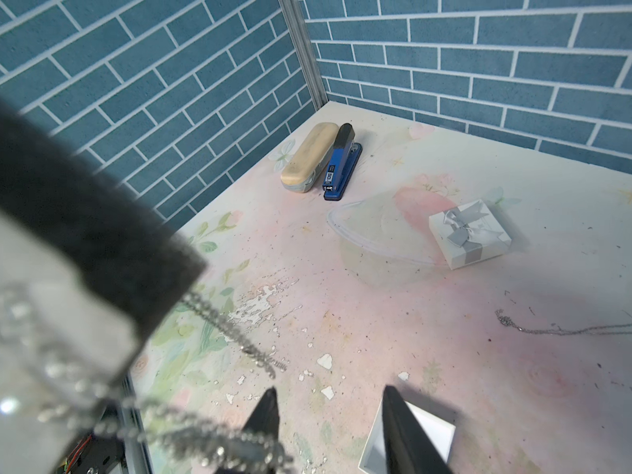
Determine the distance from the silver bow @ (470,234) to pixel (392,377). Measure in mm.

201

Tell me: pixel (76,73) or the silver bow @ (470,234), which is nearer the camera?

silver bow @ (470,234)

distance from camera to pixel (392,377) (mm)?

314

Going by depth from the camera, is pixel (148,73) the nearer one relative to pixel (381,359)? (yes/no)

No.

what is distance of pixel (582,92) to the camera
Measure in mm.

363

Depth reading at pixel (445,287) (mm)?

356

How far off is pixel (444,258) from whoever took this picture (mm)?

381

